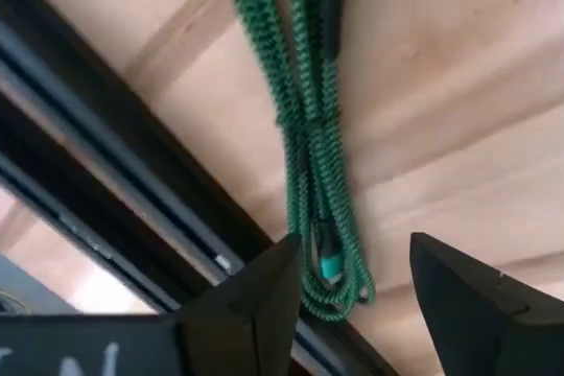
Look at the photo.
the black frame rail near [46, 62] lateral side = Left.
